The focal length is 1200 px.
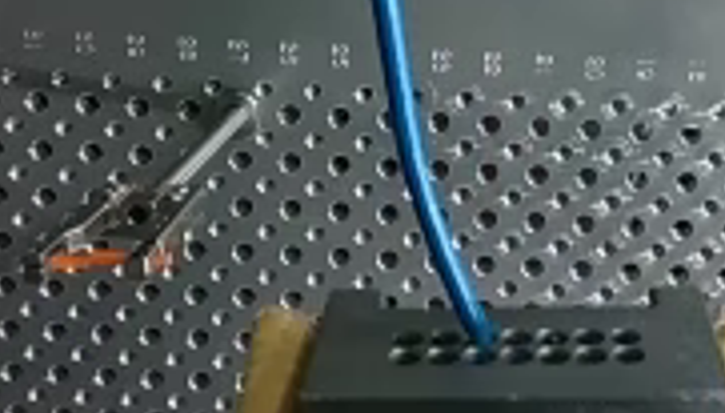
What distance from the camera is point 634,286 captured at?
486mm

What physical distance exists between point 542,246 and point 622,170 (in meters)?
0.05

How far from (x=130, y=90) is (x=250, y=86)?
48mm

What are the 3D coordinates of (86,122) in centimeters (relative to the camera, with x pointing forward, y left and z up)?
(49.6, 10.9, 3.4)

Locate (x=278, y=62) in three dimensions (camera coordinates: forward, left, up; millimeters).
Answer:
(477, 33, 56)

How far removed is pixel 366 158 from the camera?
484 mm

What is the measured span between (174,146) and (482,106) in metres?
0.12

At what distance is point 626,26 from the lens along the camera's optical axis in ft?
1.48

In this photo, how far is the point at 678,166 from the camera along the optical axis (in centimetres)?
46.7

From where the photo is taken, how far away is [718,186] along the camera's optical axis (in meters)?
0.47

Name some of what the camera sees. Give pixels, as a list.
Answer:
- black connector [514,382]
- blue cable [386,26]

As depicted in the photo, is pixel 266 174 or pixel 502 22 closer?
pixel 502 22

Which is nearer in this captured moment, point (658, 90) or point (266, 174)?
point (658, 90)

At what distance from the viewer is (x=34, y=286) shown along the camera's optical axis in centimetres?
52.4

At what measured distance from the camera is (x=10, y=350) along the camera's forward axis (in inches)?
21.09

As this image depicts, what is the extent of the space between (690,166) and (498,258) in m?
0.09

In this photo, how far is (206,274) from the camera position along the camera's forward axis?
1.677 feet
